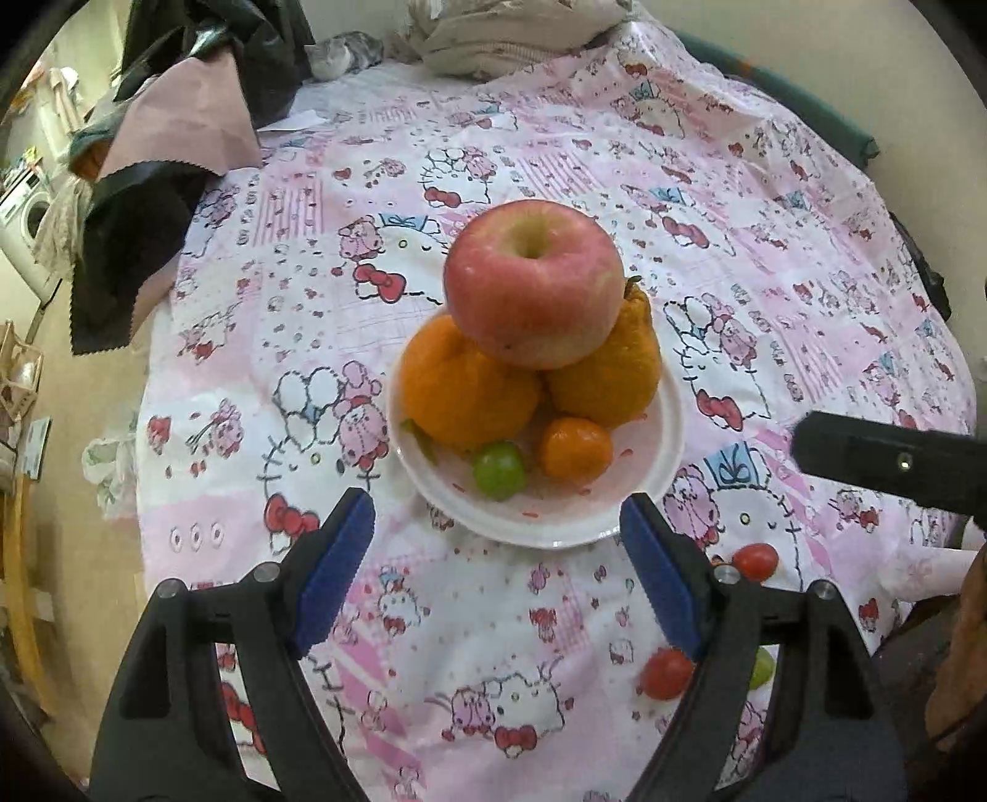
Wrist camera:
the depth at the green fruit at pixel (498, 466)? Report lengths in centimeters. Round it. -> 21 centimeters
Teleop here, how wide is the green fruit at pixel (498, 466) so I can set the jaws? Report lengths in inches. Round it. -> 1 inch
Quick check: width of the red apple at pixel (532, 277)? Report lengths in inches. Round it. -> 3 inches
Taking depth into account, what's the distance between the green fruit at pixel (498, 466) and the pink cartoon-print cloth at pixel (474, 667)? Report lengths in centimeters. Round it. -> 12 centimeters
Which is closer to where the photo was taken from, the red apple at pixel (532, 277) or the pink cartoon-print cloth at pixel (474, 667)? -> The red apple
